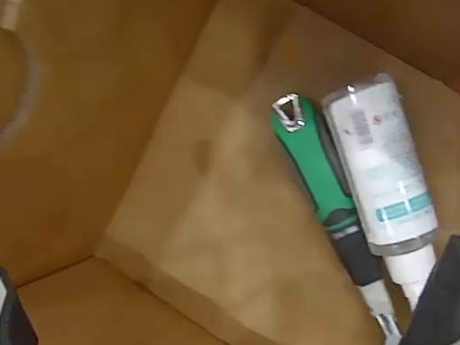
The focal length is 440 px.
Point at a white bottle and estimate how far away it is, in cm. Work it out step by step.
Pixel: (363, 114)
Opposite edges: (356, 203), (424, 180)
Span in the image = sqrt((424 - 356)^2 + (203 - 180)^2) = 72 px
Physical span: about 3.9 cm
Depth = focal length * physical span / span in the image = 440 * 3.9 / 72 = 23.8 cm
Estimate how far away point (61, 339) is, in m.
0.249
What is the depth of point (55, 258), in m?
0.286
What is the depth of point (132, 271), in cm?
32.6
